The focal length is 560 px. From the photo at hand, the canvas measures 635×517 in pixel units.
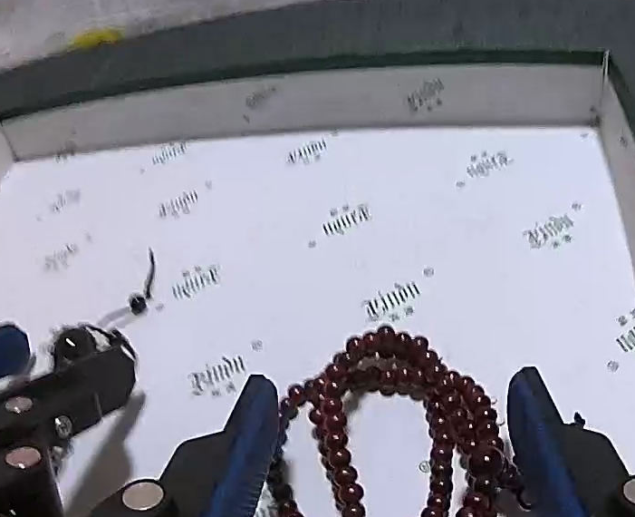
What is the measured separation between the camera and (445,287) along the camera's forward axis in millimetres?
171

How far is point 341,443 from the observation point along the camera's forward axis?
0.139m

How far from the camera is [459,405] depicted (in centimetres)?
13.4

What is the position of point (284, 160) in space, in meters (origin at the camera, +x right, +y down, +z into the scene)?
(-0.014, -0.041, 0.235)

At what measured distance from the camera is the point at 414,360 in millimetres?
146

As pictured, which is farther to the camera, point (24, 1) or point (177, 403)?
point (24, 1)

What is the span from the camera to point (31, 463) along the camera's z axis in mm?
87

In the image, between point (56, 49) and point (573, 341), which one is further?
point (56, 49)

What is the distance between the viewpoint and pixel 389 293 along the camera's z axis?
0.174m

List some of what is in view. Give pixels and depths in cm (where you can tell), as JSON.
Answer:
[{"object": "pendant", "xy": [77, 344]}, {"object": "coiled dark red bead string", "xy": [395, 459]}, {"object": "shallow white box", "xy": [295, 107], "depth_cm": 24.0}]

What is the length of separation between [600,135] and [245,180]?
148 mm

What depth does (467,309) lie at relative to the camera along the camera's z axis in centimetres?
16.3

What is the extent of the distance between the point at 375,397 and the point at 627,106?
0.131 m

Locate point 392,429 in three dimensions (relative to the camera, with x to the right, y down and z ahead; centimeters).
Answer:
(1.9, 4.6, 14.2)

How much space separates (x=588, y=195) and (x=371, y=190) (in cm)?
8.1

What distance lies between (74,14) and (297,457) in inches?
20.97

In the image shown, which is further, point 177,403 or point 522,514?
point 177,403

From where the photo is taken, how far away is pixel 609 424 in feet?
0.414
